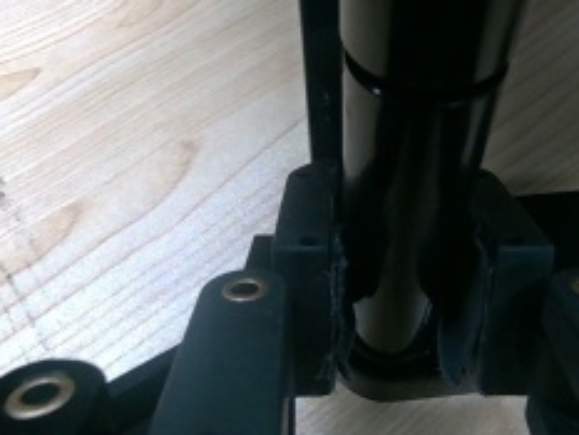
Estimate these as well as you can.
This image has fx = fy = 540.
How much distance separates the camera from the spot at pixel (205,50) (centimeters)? 17.2
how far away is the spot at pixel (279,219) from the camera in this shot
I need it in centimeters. 8.7
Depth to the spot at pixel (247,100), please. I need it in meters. 0.158
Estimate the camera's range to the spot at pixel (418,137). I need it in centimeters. 6.7
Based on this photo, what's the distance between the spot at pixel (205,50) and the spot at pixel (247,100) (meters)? 0.027
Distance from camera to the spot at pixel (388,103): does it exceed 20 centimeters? No
